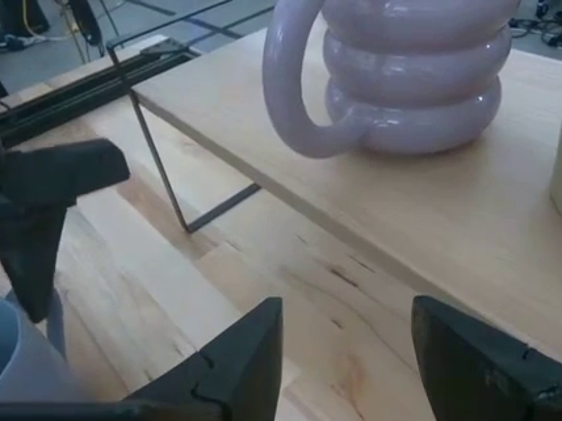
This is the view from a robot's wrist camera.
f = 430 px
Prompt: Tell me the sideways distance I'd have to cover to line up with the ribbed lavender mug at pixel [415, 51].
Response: 3.5 cm to the right.

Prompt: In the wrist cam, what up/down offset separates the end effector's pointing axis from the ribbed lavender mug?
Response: 6.6 cm up.

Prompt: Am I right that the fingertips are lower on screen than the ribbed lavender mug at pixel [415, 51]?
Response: Yes.

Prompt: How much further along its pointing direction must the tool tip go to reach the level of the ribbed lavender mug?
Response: 9.8 cm.

